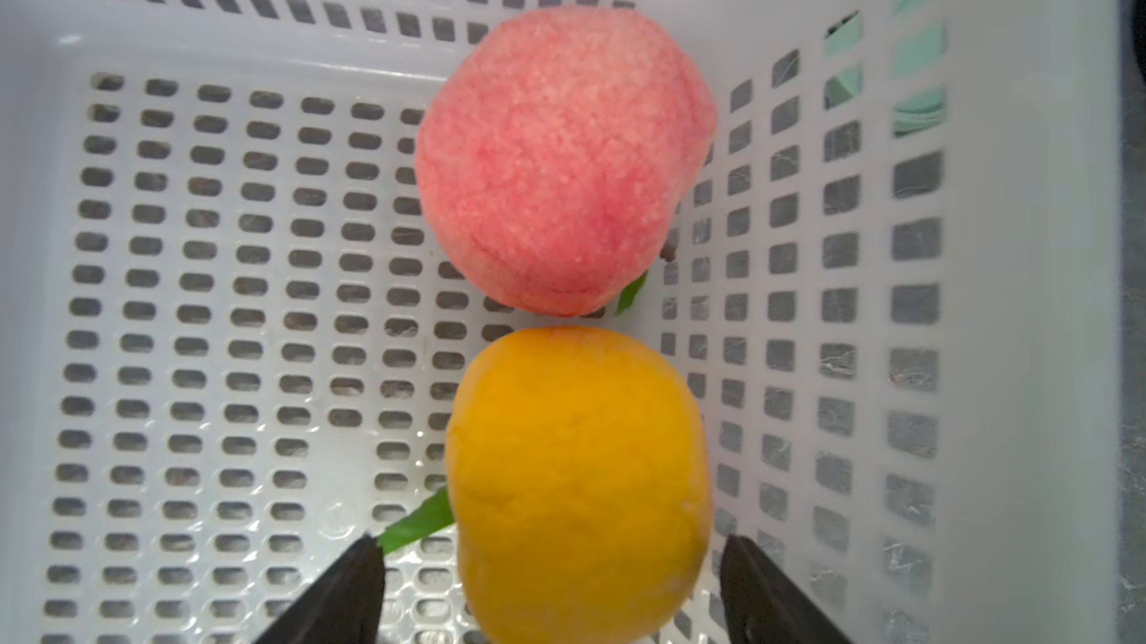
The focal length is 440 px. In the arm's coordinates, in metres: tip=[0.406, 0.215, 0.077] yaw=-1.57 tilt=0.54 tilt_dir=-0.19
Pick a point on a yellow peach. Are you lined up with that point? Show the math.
Yellow peach: at (578, 498)
Spot straight below the gripper: (552, 566)
Error right in the image ≈ 0.004 m
Error up in the image ≈ 0.016 m
Image right, in the arm's axes = (cos(yaw), sin(yaw)) = (cos(-1.57), sin(-1.57)) = (0.001, -1.000)
Image up, in the arm's axes = (-sin(yaw), cos(yaw)) = (1.000, 0.001)
Move = error right × image right + error up × image up = 0.004 × (0.001, -1.000) + 0.016 × (1.000, 0.001) = (0.016, -0.004) m
New position = tip + move = (0.406, 0.215) + (0.016, -0.004) = (0.422, 0.211) m
Distance to move = √(0.016² + (-0.004)²) = 0.016 m
Lined up (within 0.02 m)? 0.016 < 0.02, so yes
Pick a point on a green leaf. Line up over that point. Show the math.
Green leaf: at (418, 522)
Spot straight below the gripper: (552, 566)
Error right in the image ≈ -0.035 m
Error up in the image ≈ -0.004 m
Image right, in the arm's axes = (cos(yaw), sin(yaw)) = (cos(-1.57), sin(-1.57)) = (0.001, -1.000)
Image up, in the arm's axes = (-sin(yaw), cos(yaw)) = (1.000, 0.001)
Move = error right × image right + error up × image up = -0.035 × (0.001, -1.000) + (-0.004) × (1.000, 0.001) = (-0.004, 0.035) m
New position = tip + move = (0.406, 0.215) + (-0.004, 0.035) = (0.402, 0.250) m
Distance to move = √((-0.004)² + 0.035²) = 0.035 m
Lined up already (within 0.02 m)? 0.035 ≥ 0.02, so no
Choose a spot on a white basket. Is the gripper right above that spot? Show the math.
White basket: at (1021, 274)
Spot straight below the gripper: (552, 566)
Error right in the image ≈ 0.063 m
Error up in the image ≈ 0.054 m
Image right, in the arm's axes = (cos(yaw), sin(yaw)) = (cos(-1.57), sin(-1.57)) = (0.001, -1.000)
Image up, in the arm's axes = (-sin(yaw), cos(yaw)) = (1.000, 0.001)
Move = error right × image right + error up × image up = 0.063 × (0.001, -1.000) + 0.054 × (1.000, 0.001) = (0.054, -0.063) m
New position = tip + move = (0.406, 0.215) + (0.054, -0.063) = (0.460, 0.152) m
Distance to move = √(0.054² + (-0.063)²) = 0.083 m
Lined up (within 0.02 m)? 0.083 ≥ 0.02, so no
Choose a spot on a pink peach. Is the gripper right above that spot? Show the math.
Pink peach: at (563, 158)
Spot straight below the gripper: (552, 566)
Error right in the image ≈ 0.001 m
Error up in the image ≈ 0.080 m
Image right, in the arm's axes = (cos(yaw), sin(yaw)) = (cos(-1.57), sin(-1.57)) = (0.001, -1.000)
Image up, in the arm's axes = (-sin(yaw), cos(yaw)) = (1.000, 0.001)
Move = error right × image right + error up × image up = 0.001 × (0.001, -1.000) + 0.080 × (1.000, 0.001) = (0.080, -0.001) m
New position = tip + move = (0.406, 0.215) + (0.080, -0.001) = (0.486, 0.214) m
Distance to move = √(0.080² + (-0.001)²) = 0.080 m
Lined up (within 0.02 m)? 0.080 ≥ 0.02, so no
